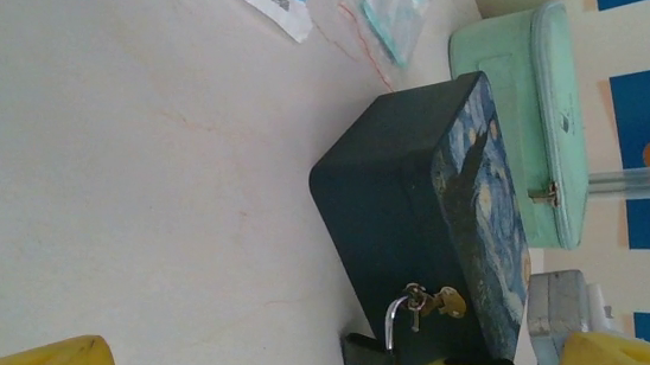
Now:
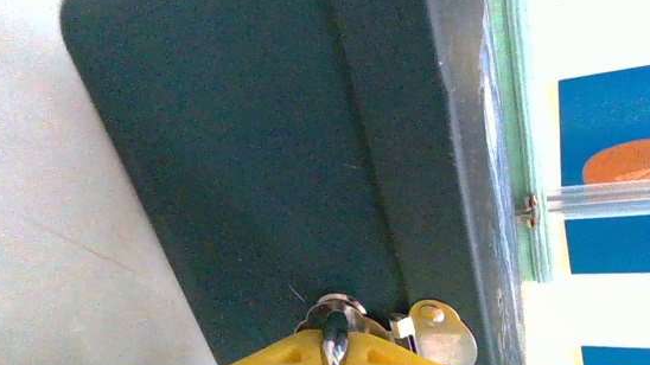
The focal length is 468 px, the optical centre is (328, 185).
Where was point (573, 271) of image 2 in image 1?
[632, 246]
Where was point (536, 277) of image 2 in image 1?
[562, 245]
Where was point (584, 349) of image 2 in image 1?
[636, 315]
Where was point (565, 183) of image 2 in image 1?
[626, 165]
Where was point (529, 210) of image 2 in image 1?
[552, 194]
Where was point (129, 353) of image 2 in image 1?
[310, 257]
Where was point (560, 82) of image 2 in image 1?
[611, 79]
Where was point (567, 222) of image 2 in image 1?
[628, 201]
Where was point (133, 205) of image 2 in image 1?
[309, 198]
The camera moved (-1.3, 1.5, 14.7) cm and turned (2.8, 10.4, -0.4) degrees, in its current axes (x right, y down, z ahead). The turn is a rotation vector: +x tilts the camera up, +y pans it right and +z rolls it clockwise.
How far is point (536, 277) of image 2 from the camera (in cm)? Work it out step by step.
In image 1: (562, 245)
Lens distortion: small
Corrected for the turn = (562, 245) rotated by (-2.8, -10.4, 0.4) degrees = (464, 265)
Parallax in x = 464 - 536 = -72 px
Pixels from centre = 464 - 328 = 136 px
Depth = (focal length * move right - pixels from centre * move ahead) / parallax = (468 * (-1.3) - 136 * 14.7) / (-72) = (-608.4 - 1999.2) / (-72) = -2607.6 / (-72) = 36.2 cm
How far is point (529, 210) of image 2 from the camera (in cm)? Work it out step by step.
In image 1: (552, 194)
Lens distortion: small
Corrected for the turn = (552, 194) rotated by (-2.8, -10.4, 0.4) degrees = (455, 217)
Parallax in x = 455 - 529 = -74 px
Pixels from centre = 455 - 328 = 127 px
Depth = (focal length * move right - pixels from centre * move ahead) / parallax = (468 * (-1.3) - 127 * 14.7) / (-74) = (-608.4 - 1866.9) / (-74) = -2475.3 / (-74) = 33.5 cm
